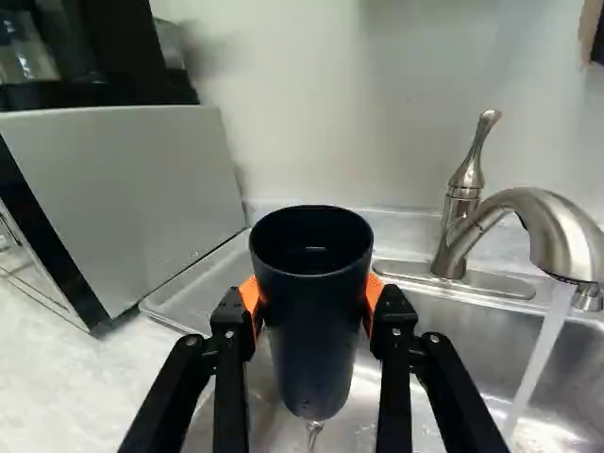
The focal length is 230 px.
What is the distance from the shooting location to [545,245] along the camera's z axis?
174mm

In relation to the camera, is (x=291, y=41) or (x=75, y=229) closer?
(x=75, y=229)

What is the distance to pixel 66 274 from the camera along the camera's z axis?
0.966ft

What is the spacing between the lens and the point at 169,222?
420mm

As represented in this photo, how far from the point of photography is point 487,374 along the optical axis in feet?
1.299

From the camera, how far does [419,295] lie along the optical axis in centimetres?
40.6

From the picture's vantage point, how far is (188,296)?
1.416 feet

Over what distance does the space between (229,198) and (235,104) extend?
0.747 ft

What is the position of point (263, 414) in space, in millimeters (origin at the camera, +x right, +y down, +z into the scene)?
(-61, 231, 292)

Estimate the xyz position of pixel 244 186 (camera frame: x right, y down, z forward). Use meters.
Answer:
(-0.189, -0.144, 0.645)

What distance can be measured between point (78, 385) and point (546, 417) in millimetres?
718

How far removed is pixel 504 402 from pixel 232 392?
52.7cm

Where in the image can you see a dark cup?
[313,331]

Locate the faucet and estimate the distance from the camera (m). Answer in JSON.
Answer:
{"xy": [528, 213], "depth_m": 0.196}

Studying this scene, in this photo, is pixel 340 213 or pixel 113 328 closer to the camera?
pixel 340 213

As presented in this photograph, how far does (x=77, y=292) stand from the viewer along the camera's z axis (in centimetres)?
30.8

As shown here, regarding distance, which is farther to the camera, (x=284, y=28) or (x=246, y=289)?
(x=284, y=28)

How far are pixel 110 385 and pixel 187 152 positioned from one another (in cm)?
38.6

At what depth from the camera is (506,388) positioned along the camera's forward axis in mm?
389
